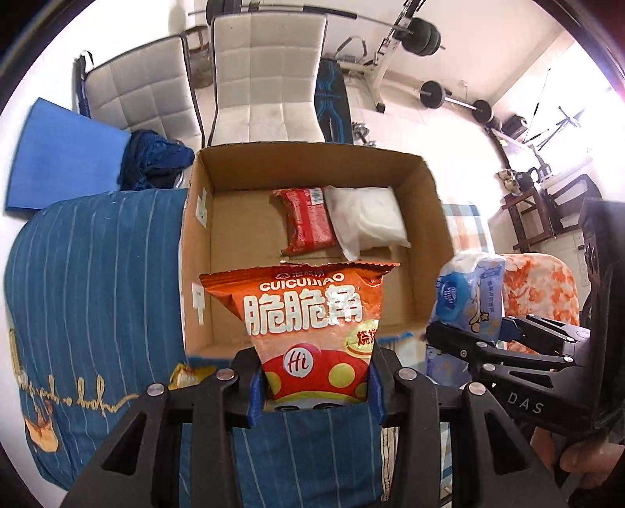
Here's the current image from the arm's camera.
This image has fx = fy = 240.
relative depth the surface at (352, 213) wrt the surface at (254, 378): 25.9 cm.
depth of the surface at (242, 247): 35.0 cm.
range to the surface at (182, 285): 22.3 cm.
the surface at (155, 379) z-depth: 27.8 cm.
lens-to-surface at (391, 423) distance: 6.3 cm.
camera depth of the surface at (327, 398): 8.6 cm.
